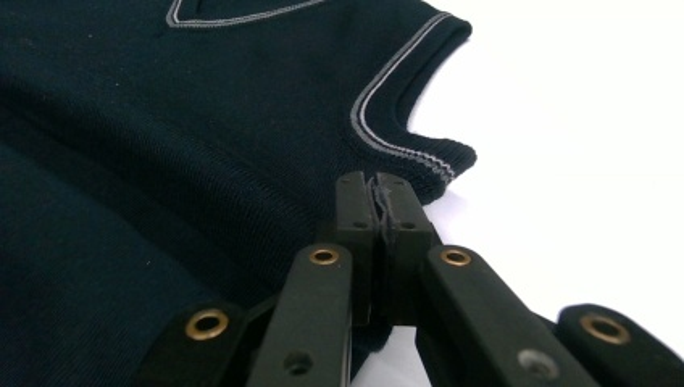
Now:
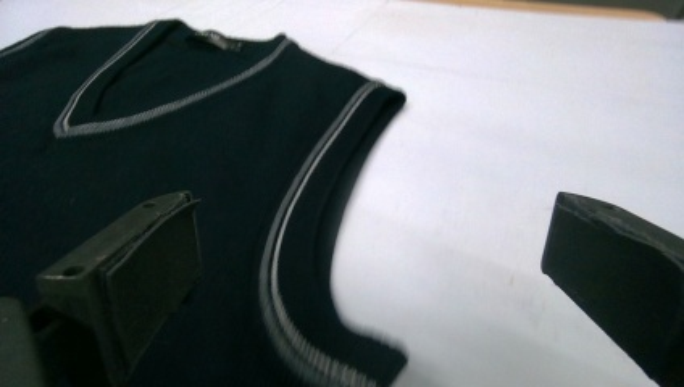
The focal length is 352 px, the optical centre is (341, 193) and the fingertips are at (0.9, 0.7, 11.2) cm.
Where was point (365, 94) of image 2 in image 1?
[437, 21]
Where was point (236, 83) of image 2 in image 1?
[319, 2]
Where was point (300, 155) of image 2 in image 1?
[380, 62]
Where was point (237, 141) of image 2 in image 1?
[324, 46]
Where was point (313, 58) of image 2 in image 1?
out of view
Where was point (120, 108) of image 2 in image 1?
[219, 11]
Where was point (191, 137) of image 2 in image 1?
[282, 40]
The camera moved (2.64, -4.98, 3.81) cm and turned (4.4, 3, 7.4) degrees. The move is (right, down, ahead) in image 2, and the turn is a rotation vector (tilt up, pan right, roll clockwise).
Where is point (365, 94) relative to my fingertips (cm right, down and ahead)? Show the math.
In image 1: (437, 21)
Lens distortion: small
Without the rotation = (437, 21) rotated by (-4.4, -3, -7.4) degrees = (394, 46)
Shift in y = 46 - 94 = -48 px
Pixels from centre = 46 - 193 = -147 px
Depth = (focal length * move down - pixels from centre * move ahead) / shift = (352 * (-4.98) - (-147) * 3.81) / (-48) = (-1752.96 - (-560.07)) / (-48) = -1192.89 / (-48) = 24.9 cm
Right of the camera = (x - centre x) * depth / focal length = (365 - 341) * 24.9 / 352 = 1.7 cm
Down from the camera = (y - centre y) * depth / focal length = (94 - 193) * 24.9 / 352 = -7.0 cm
From the fingertips = (right, down, depth) - fingertips = (1.7, -7.0, 24.9) - (0.9, 0.7, 11.2) = (0.8, -7.7, 13.7) cm
Between the fingers? no
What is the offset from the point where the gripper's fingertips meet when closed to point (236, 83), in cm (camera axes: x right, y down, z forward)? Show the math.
In image 1: (319, 2)
Lens distortion: small
Without the rotation = (319, 2) rotated by (-4.4, -3, -7.4) degrees = (280, 40)
Shift in x = 280 - 236 = 44 px
Pixels from centre = 280 - 341 = -61 px
Depth = (focal length * move right - pixels from centre * move ahead) / shift = (352 * 2.64 - (-61) * 3.81) / 44 = (929.28 - (-232.41)) / 44 = 1161.69 / 44 = 26.4 cm
Right of the camera = (x - centre x) * depth / focal length = (236 - 341) * 26.4 / 352 = -7.9 cm
Down from the camera = (y - centre y) * depth / focal length = (83 - 193) * 26.4 / 352 = -8.2 cm
From the fingertips = (right, down, depth) - fingertips = (-7.9, -8.2, 26.4) - (0.9, 0.7, 11.2) = (-8.8, -8.9, 15.2) cm
Between the fingers? no
